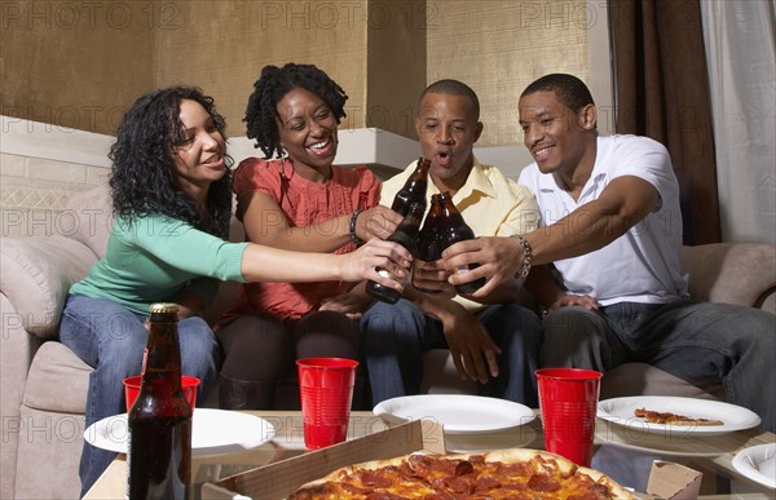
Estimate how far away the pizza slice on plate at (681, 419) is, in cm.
106.5
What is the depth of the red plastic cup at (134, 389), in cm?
84.2
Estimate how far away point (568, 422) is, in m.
0.884
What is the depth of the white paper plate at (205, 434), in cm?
97.4
